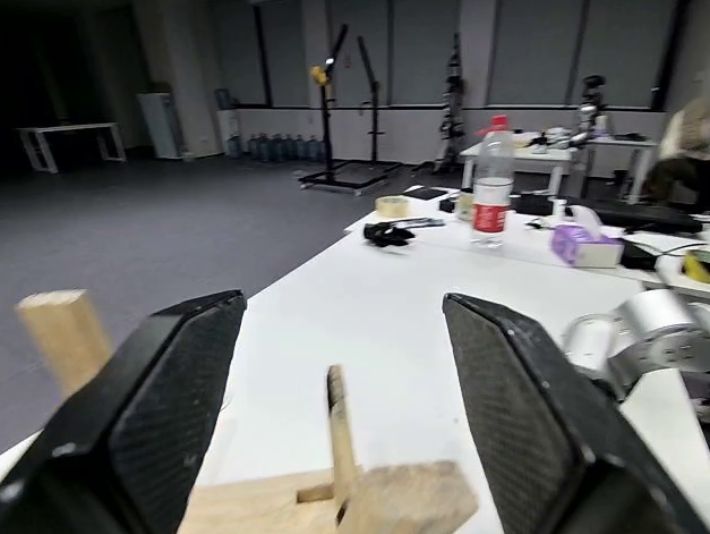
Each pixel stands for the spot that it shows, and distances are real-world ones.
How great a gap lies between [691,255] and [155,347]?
3.313 feet

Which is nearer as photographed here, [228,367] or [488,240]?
[228,367]

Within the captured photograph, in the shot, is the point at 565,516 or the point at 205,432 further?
the point at 205,432

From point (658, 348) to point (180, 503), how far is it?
39.6 cm

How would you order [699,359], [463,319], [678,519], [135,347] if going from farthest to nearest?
[699,359]
[463,319]
[135,347]
[678,519]

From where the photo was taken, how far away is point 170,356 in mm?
61

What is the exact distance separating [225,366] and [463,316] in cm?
6.1

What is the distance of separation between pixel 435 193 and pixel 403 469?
1.377m

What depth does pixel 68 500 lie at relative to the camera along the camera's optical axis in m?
0.044

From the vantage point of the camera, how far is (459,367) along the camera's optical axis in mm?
90

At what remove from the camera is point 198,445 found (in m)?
0.069

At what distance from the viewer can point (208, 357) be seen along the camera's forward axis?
7.6cm

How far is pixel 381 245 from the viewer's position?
899mm

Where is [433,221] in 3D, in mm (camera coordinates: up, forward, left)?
(136, 1045, -236)

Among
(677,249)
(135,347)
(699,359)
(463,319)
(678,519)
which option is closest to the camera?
(678,519)

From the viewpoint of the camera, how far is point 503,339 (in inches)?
2.58

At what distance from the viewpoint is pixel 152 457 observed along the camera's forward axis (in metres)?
0.055

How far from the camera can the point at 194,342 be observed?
0.227ft

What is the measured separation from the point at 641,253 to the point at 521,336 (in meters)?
0.940

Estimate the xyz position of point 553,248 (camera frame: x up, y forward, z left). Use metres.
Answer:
(0.044, 0.864, -0.494)

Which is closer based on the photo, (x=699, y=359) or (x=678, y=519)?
(x=678, y=519)

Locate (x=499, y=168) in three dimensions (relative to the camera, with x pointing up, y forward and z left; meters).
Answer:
(0.226, 0.807, -0.334)

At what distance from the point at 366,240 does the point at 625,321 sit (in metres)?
0.649
